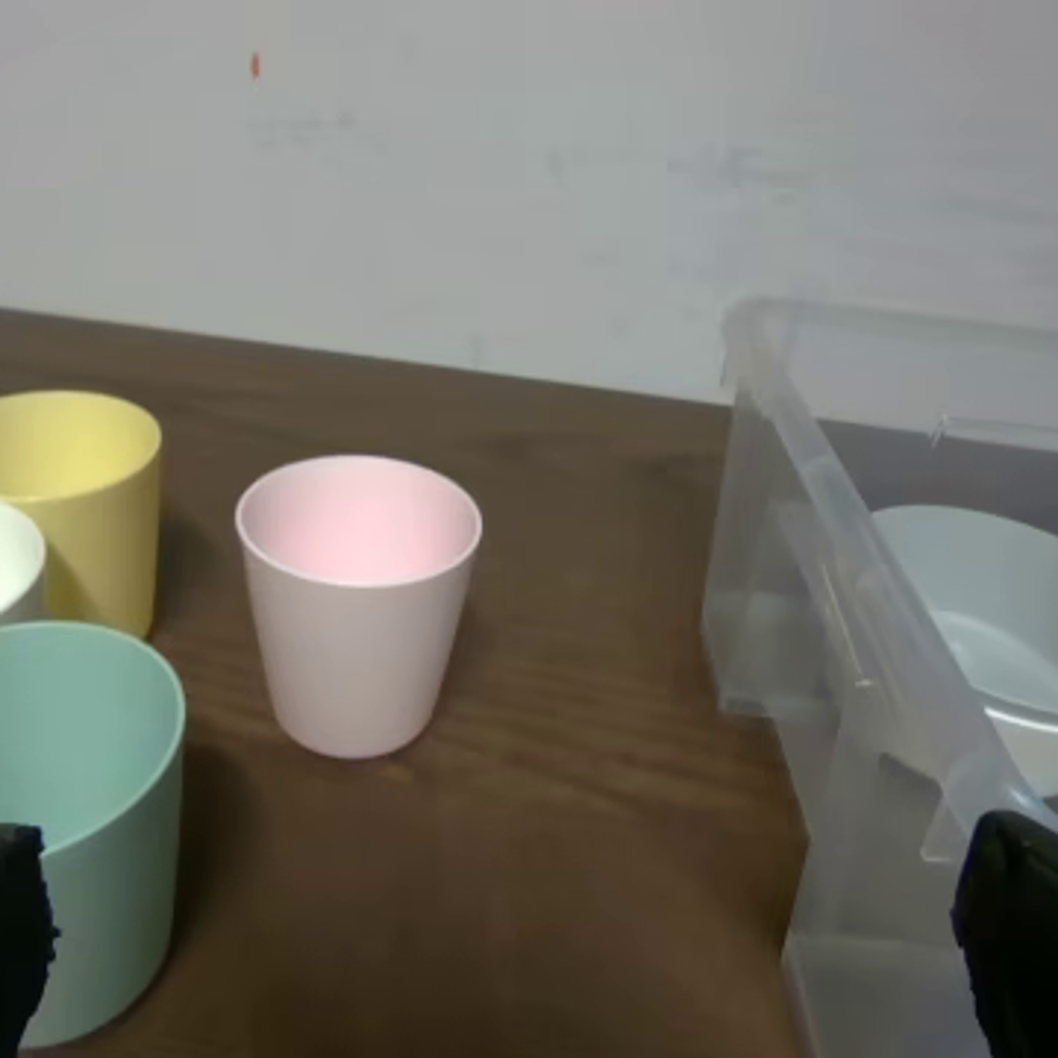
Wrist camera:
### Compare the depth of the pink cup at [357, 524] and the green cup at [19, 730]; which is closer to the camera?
The green cup

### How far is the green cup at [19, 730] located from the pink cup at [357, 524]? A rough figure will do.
13 cm

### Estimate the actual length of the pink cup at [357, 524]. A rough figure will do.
10 cm

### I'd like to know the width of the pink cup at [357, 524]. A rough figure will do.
7 cm

